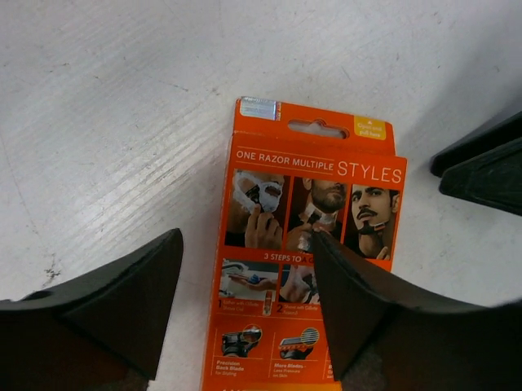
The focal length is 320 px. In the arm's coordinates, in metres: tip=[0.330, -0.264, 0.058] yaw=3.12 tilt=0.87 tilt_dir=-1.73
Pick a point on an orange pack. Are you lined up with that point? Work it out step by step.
Orange pack: pixel (296, 181)
Spot straight below the gripper: (244, 231)
Error right in the picture: about 0.026 m
Error up in the picture: about 0.027 m
Picture right, in the arm's axes = (cos(yaw), sin(yaw)) = (cos(3.12), sin(3.12)) = (-1.000, 0.022)
Picture up, in the arm's axes = (-sin(yaw), cos(yaw)) = (-0.022, -1.000)
Move = error right * picture right + error up * picture up = 0.026 * (-1.000, 0.022) + 0.027 * (-0.022, -1.000) = (-0.027, -0.026) m
Goal = tip + move = (0.330, -0.264) + (-0.027, -0.026) = (0.303, -0.290) m
Length of the move = sqrt((-0.027)^2 + (-0.026)^2) = 0.037 m
Lined up (within 0.02 m)? 0.037 >= 0.02, so no
